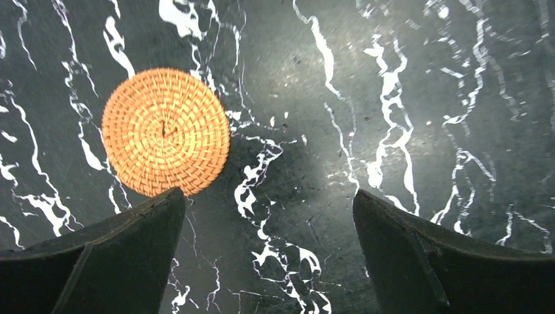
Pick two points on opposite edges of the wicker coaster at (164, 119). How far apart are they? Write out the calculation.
Real size ~ 9.7 cm
Edges: (103, 134), (229, 130)
Size in the image = sqrt((229 - 103)**2 + (134 - 130)**2) = 126 px
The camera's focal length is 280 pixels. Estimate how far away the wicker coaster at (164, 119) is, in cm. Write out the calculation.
Distance from the camera = focal length * real size / size in the image = 280 * 9.7 / 126 = 21.6 cm
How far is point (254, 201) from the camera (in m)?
0.229
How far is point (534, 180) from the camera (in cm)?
22.9
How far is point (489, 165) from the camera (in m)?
0.226
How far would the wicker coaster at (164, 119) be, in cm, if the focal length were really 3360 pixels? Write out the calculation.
Distance from the camera = focal length * real size / size in the image = 3360 * 9.7 / 126 = 258.7 cm
